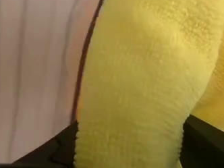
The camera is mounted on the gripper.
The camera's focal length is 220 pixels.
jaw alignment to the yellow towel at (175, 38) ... 1 centimeter to the right / 4 centimeters up
